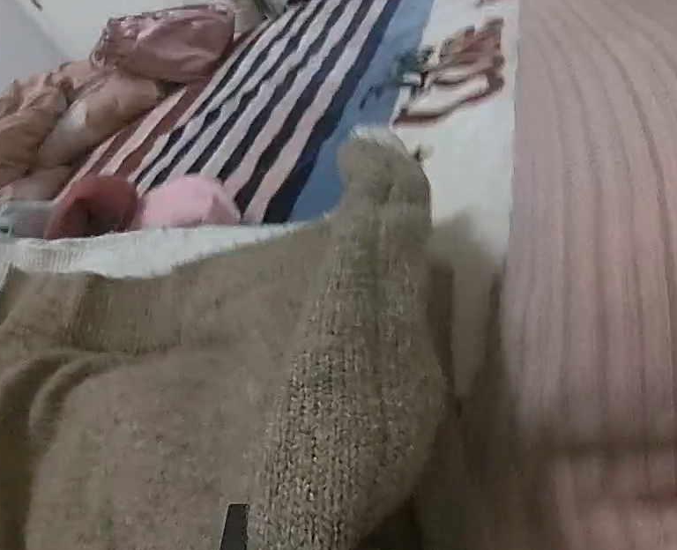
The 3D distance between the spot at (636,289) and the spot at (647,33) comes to 17 cm.
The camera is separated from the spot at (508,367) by 18 cm.
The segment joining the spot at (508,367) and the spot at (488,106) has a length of 30 cm.
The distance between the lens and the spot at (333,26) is 90 cm.
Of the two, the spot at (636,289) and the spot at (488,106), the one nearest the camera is the spot at (636,289).
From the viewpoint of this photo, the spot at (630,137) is 18 cm away.
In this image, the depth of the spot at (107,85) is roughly 108 cm.
